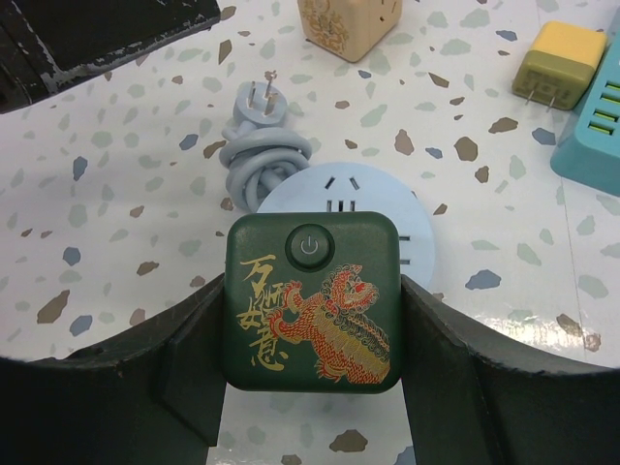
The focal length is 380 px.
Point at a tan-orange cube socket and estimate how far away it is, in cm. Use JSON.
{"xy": [347, 28], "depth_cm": 25.9}
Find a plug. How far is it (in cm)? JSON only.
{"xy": [263, 152], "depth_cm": 21.2}
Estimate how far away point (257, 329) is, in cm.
11.7
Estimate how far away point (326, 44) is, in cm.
28.8
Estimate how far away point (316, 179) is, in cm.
21.3
